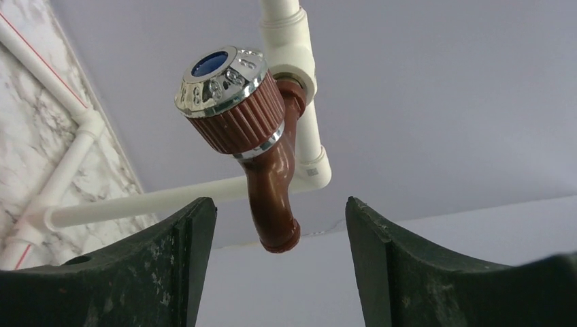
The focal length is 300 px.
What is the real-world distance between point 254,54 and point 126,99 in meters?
0.530

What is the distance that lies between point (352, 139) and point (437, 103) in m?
0.163

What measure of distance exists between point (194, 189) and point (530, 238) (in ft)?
1.967

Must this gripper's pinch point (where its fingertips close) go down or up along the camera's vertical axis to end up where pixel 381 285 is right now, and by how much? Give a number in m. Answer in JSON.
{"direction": "down", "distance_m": 0.017}

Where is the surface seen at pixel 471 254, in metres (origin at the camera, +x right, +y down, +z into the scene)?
(0.336, 0.165, 0.541)

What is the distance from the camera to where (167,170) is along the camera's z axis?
1.998 feet

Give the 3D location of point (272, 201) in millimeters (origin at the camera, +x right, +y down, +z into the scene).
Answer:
(-8, 15, 126)

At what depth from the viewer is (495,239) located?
0.557m

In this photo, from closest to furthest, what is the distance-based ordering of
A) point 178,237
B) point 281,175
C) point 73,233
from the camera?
point 178,237
point 281,175
point 73,233

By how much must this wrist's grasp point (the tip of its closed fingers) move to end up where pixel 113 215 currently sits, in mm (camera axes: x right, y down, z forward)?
(-200, 40, 190)

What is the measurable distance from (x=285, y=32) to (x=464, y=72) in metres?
0.446

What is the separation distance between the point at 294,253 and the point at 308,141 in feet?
1.486

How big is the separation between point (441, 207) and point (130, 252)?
0.671 m

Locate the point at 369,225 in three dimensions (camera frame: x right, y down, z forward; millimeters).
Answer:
(27, 21, 102)

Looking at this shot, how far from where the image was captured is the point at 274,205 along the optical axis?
0.126 metres

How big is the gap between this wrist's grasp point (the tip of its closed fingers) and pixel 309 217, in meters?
0.524

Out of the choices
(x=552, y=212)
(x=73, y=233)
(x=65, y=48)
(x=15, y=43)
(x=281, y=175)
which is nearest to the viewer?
(x=281, y=175)

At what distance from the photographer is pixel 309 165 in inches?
10.83

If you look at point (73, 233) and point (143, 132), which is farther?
point (143, 132)

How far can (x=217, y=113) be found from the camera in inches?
3.91

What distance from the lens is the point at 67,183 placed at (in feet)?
1.364

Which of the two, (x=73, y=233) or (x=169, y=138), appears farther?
(x=169, y=138)

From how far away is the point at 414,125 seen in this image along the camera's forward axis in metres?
0.552

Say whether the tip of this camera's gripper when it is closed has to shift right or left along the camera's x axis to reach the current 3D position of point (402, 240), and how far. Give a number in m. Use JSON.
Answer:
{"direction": "right", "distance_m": 0.039}

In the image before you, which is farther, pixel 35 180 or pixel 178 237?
pixel 35 180

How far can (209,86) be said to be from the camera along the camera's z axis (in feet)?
0.322

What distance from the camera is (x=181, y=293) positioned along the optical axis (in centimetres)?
10.1
